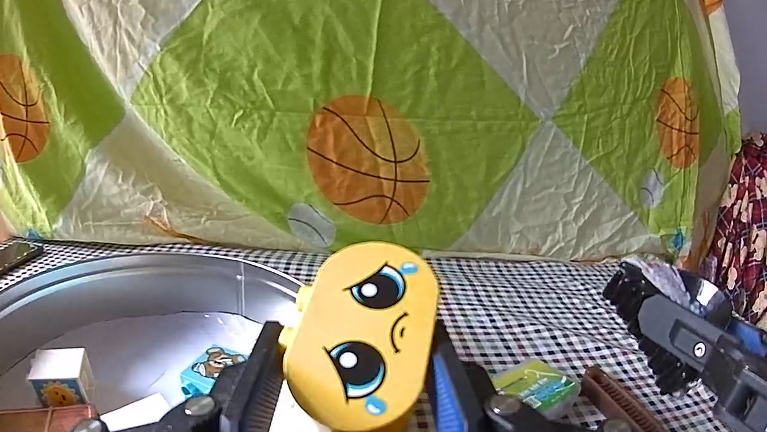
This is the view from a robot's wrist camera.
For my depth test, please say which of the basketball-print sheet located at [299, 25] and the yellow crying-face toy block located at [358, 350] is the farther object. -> basketball-print sheet
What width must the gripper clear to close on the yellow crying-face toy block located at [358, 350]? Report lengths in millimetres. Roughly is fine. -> 38
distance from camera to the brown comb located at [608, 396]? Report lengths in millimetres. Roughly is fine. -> 225
